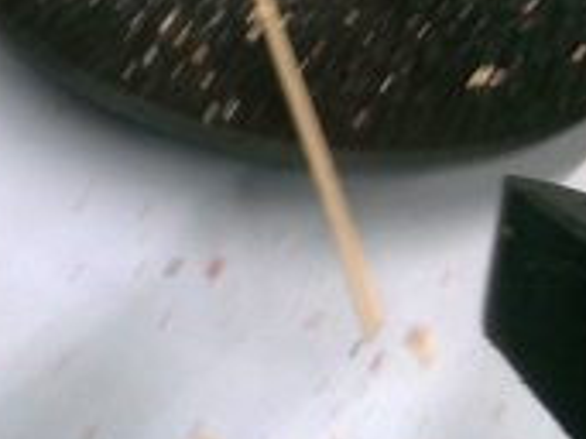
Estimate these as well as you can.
Between the wooden skewer at (x=272, y=39) and pixel (x=87, y=279), the distance is 76 millimetres.
Taking depth into account, pixel (x=440, y=262) and pixel (x=478, y=214) are 18 millimetres apart.
The camera is separated from the wooden skewer at (x=272, y=39) by 186 millimetres.
The actual distance between pixel (x=42, y=101) and pixel (x=464, y=351) is close to 111 millimetres.
Along the camera's viewing axis, pixel (x=478, y=214) is 189 millimetres out.
